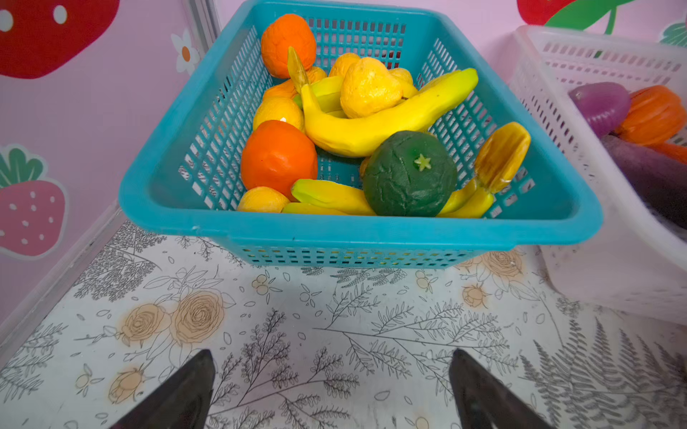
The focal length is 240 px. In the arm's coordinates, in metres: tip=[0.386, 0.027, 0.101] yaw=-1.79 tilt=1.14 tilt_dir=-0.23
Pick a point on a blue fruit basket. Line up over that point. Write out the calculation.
Blue fruit basket: at (371, 231)
Where the gripper would land: (327, 393)
Offset right in the picture ~ 0.019 m
Offset up in the picture ~ 0.050 m
Picture right, in the arm's axes = (cos(yaw), sin(yaw)) = (cos(-1.79), sin(-1.79)) = (-0.217, -0.976)
Picture up, in the arm's axes = (-sin(yaw), cos(yaw)) = (0.976, -0.217)
Move = offset right * picture right + offset up * picture up = 0.019 * (-0.217, -0.976) + 0.050 * (0.976, -0.217) = (0.045, -0.029) m
Goal = tip + move = (0.386, 0.027) + (0.045, -0.029) = (0.431, -0.002) m
Length of the move = sqrt(0.045**2 + (-0.029)**2) = 0.054 m
Lined up before moving (within 0.02 m)? 0.054 >= 0.02, so no
